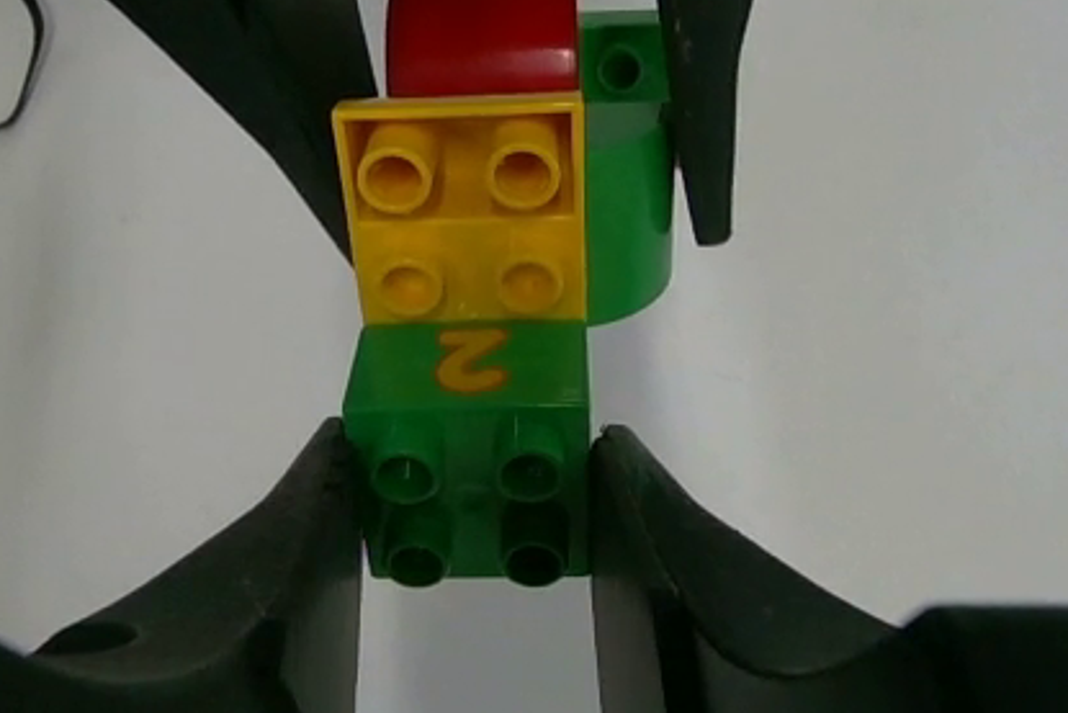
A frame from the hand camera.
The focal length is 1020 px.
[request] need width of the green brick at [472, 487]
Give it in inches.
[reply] ~1.2 inches
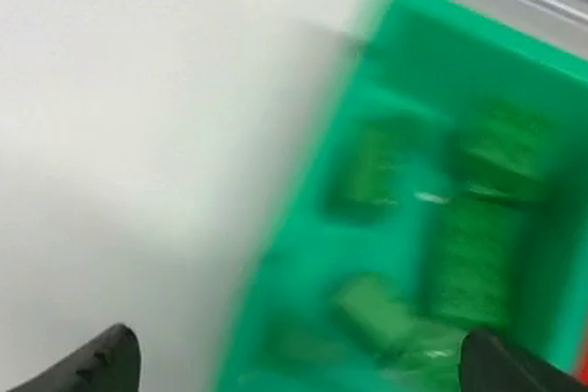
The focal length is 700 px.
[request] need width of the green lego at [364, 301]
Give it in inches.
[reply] ~0.9 inches
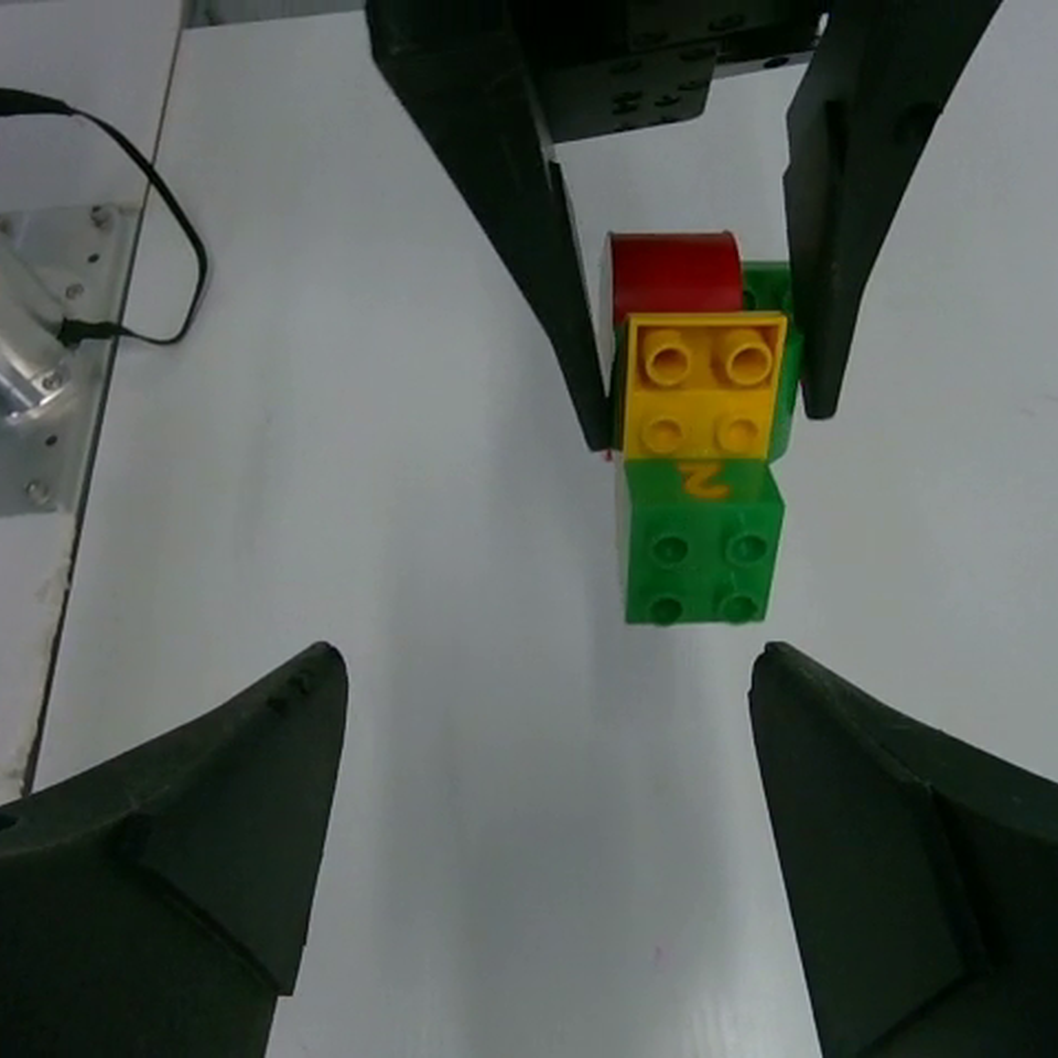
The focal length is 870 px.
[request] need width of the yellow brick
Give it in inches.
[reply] ~1.2 inches
